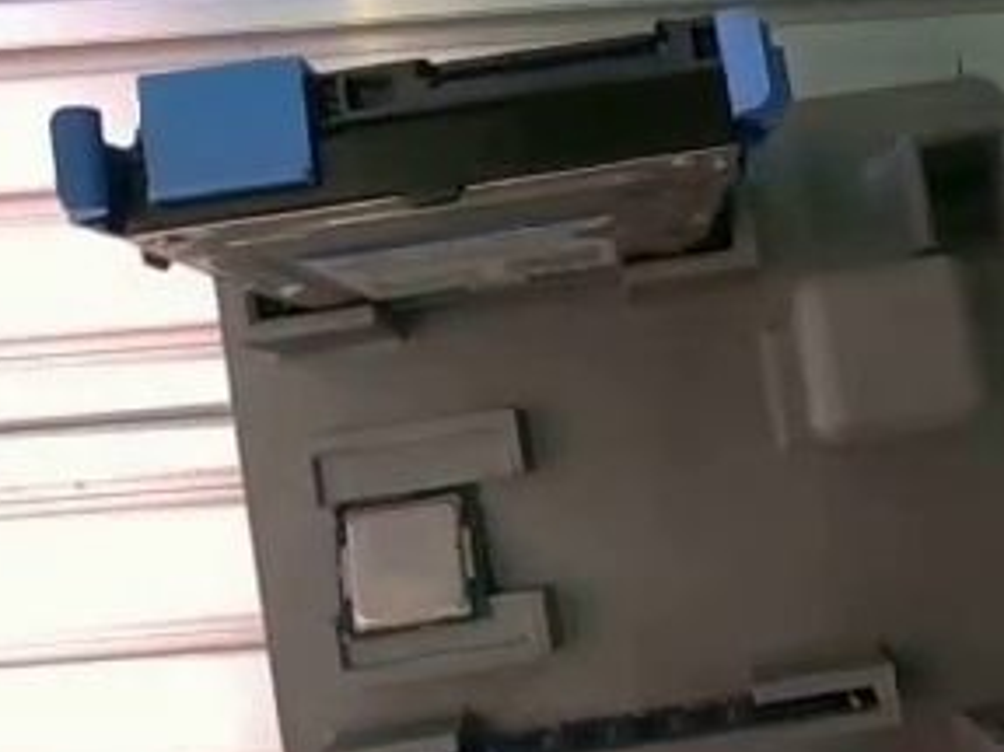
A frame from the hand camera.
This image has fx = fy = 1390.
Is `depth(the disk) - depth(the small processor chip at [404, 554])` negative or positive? Negative.
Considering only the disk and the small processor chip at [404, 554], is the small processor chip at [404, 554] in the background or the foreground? The background.
